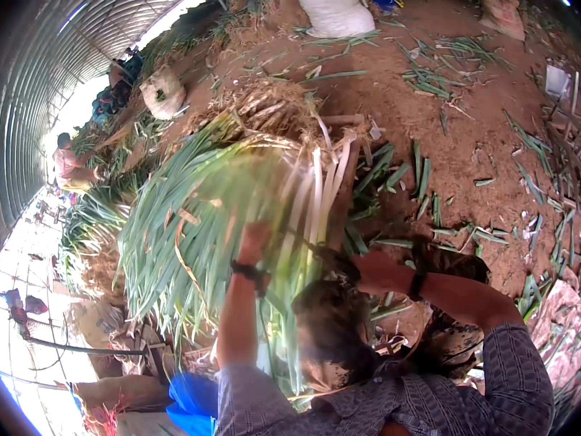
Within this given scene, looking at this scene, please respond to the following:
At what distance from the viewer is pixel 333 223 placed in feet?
1.997

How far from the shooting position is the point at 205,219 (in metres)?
0.624

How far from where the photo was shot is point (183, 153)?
66.4 cm

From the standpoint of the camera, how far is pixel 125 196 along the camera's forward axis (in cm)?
152.0

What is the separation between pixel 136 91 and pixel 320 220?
425.4cm

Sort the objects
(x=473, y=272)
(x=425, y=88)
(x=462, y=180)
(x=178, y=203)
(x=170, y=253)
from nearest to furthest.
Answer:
(x=473, y=272) → (x=170, y=253) → (x=178, y=203) → (x=462, y=180) → (x=425, y=88)

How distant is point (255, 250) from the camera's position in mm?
529

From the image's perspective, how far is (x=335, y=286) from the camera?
0.431 m

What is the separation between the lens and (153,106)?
6.036ft

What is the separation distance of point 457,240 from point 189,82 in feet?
9.705

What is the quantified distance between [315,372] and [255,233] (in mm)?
364

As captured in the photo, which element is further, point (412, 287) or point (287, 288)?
point (287, 288)

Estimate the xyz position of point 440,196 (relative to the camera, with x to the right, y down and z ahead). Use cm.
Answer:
(63.6, -8.5, 78.6)

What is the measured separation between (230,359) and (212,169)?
1.753ft

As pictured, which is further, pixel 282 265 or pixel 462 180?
pixel 462 180

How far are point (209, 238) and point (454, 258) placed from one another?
666 mm

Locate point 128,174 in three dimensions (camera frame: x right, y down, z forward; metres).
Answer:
(-1.632, -0.414, 1.774)

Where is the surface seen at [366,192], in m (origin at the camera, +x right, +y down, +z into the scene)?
(0.334, -0.111, 0.936)

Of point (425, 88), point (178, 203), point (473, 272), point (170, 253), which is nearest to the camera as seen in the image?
point (473, 272)

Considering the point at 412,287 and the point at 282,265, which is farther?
the point at 282,265

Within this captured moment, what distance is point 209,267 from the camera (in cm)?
60.9

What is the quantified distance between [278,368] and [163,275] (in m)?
0.582

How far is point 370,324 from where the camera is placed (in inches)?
29.24
